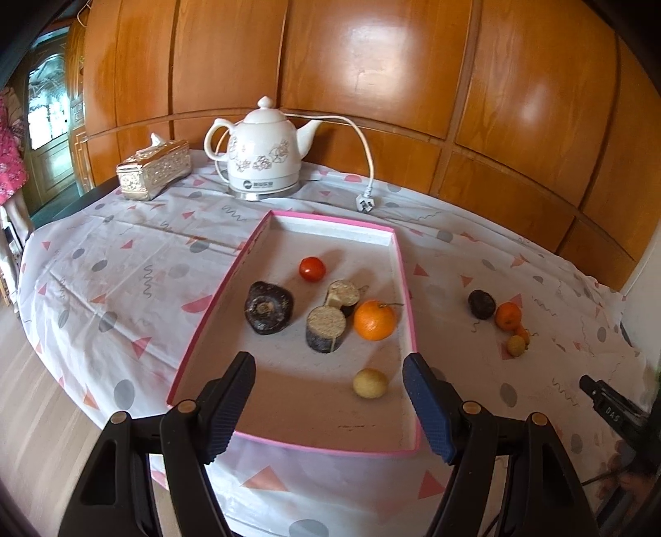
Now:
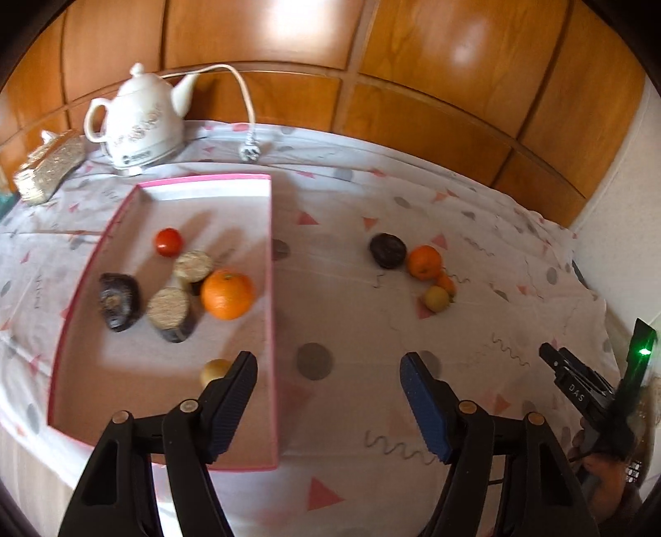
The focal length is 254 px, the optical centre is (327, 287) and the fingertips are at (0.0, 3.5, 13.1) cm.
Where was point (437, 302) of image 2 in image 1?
[517, 348]
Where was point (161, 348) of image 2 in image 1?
[308, 355]
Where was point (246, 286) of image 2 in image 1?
[392, 316]
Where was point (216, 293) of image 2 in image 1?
[372, 317]
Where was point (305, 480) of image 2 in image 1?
[421, 472]
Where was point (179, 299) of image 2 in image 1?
[337, 317]
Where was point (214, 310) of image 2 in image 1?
[363, 331]
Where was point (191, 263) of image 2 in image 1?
[342, 290]
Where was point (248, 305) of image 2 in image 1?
[390, 331]
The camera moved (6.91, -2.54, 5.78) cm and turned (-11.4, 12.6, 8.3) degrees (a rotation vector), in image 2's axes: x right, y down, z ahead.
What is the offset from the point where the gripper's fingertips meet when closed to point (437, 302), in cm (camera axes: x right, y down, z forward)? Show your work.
In image 1: (517, 348)
Lens distortion: too large to triangulate
Depth ≈ 23.6 cm
Right of the camera ≈ 10.9 cm
Down from the camera ≈ 1.5 cm
From the fingertips = (right, down, depth) - fingertips = (10.9, 1.5, 23.6) - (0.0, 3.5, 13.1) = (10.9, -2.0, 10.5) cm
Between the fingers? no
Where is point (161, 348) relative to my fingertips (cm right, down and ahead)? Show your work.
In image 1: (308, 355)
Lens distortion: too large to triangulate
Depth ≈ 16.3 cm
Right of the camera ≈ -12.9 cm
Down from the camera ≈ 4.7 cm
From the fingertips = (right, down, depth) - fingertips = (-12.9, 4.7, 16.3) - (0.0, 3.5, 13.1) = (-12.9, 1.2, 3.2) cm
Between the fingers? no
